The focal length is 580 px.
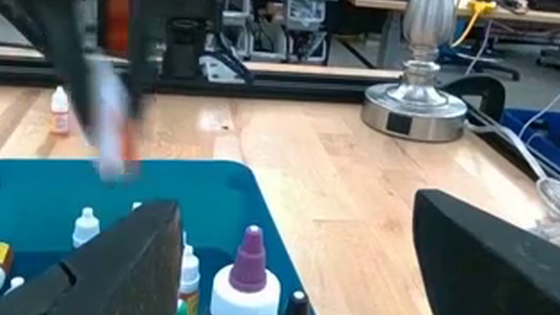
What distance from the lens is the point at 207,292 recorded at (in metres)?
0.38

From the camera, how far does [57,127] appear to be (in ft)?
1.97

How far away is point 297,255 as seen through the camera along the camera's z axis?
1.448 ft

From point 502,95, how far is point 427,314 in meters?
0.52

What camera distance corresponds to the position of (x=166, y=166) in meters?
0.40

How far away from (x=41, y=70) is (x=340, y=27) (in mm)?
1869

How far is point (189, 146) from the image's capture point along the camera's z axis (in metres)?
0.61

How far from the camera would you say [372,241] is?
0.47 m

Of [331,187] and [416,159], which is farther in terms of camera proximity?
[416,159]

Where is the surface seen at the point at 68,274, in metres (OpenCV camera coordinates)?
(-0.026, 0.014, 0.069)

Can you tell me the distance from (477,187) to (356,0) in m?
1.76

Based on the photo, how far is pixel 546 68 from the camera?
3.96 m

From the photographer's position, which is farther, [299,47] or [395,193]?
[299,47]

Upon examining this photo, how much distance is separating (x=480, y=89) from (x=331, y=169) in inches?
13.28

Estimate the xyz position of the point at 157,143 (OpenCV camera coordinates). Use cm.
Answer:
(-12.9, -1.5, 60.1)

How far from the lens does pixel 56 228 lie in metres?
0.40

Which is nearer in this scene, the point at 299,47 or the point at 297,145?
the point at 297,145
